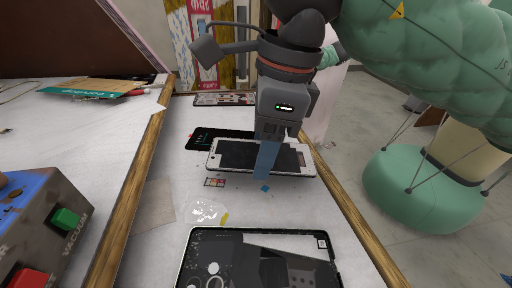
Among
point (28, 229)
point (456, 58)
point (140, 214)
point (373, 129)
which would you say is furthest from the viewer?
point (373, 129)

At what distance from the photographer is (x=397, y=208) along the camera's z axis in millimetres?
977

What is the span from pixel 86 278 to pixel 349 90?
271.2 centimetres

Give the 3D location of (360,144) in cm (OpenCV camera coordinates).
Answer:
(85.8, 0.4, 153.4)

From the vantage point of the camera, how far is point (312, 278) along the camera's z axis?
0.195 m

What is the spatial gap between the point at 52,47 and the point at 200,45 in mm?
512

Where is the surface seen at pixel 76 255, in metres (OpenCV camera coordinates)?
(-0.158, 0.098, 0.165)

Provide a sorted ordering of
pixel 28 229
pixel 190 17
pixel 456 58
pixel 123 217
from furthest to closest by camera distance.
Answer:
pixel 190 17
pixel 123 217
pixel 456 58
pixel 28 229

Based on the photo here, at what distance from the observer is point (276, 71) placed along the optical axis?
7.06 inches

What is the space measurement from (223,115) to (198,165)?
0.164 m

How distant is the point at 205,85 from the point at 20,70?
1178 mm

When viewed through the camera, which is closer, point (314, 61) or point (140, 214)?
point (314, 61)

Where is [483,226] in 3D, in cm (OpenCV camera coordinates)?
(123.9, 44.9, 101.7)

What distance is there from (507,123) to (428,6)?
17.5cm

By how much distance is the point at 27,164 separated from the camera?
0.799 feet

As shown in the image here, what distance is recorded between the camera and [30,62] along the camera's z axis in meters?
0.437

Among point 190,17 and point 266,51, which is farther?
point 190,17

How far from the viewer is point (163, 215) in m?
0.241

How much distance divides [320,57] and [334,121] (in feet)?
5.782

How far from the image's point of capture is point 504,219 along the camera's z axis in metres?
1.054

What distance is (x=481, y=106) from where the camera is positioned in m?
0.186

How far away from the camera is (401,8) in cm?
13.8

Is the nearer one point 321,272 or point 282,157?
point 321,272
